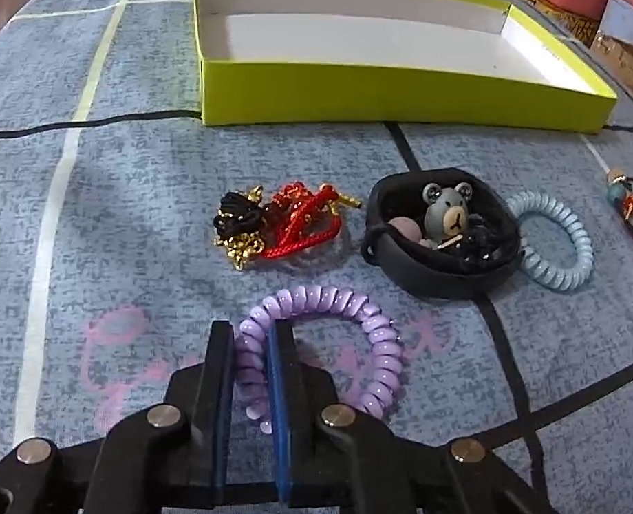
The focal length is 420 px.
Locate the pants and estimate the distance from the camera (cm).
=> This photo doesn't show any pants.
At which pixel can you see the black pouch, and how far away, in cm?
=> x=444, y=243, 15.2 cm
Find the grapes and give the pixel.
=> No grapes in view, so I can't say.
